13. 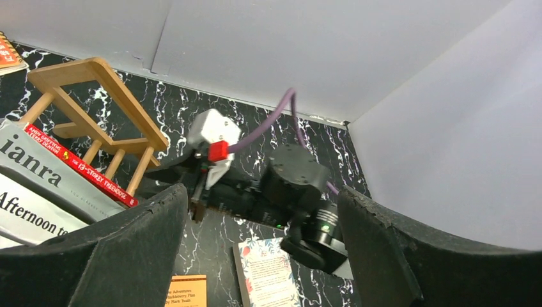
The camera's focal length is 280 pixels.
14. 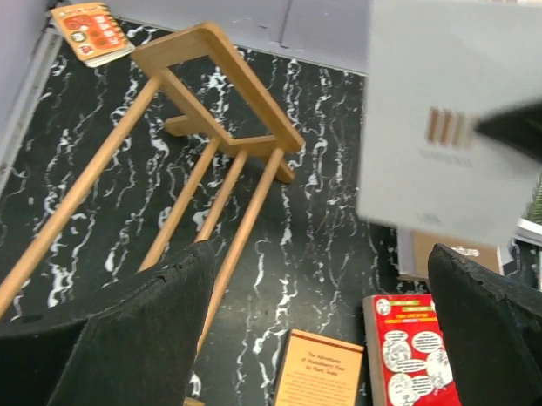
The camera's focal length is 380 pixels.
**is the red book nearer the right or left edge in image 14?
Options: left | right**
right

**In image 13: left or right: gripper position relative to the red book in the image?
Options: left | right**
right

